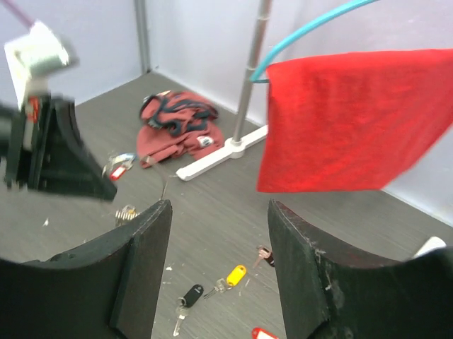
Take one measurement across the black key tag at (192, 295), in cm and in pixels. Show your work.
Actual size ≈ 4.8 cm
Opposite edges: (181, 305), (202, 287)
Size in the image = √((202 − 181)² + (305 − 287)²) = 28 px
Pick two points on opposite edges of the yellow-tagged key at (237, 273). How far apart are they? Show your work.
Actual size ≈ 4.8 cm
Opposite edges: (228, 283), (245, 266)
Size in the image = √((245 − 228)² + (283 − 266)²) = 24 px
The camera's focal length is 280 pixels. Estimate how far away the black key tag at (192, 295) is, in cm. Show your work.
Distance = focal length × actual size ÷ size in the image = 280 × 4.8 ÷ 28 = 48.0 cm
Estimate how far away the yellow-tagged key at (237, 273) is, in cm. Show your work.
Distance = focal length × actual size ÷ size in the image = 280 × 4.8 ÷ 24 = 56.0 cm
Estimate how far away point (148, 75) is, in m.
1.018
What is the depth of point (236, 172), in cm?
72.7
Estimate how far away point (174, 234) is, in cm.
58.8
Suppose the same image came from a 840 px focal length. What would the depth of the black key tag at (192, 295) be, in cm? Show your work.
Distance = focal length × actual size ÷ size in the image = 840 × 4.8 ÷ 28 = 144.0 cm
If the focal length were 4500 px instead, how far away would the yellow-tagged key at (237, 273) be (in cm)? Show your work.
Distance = focal length × actual size ÷ size in the image = 4500 × 4.8 ÷ 24 = 900.0 cm
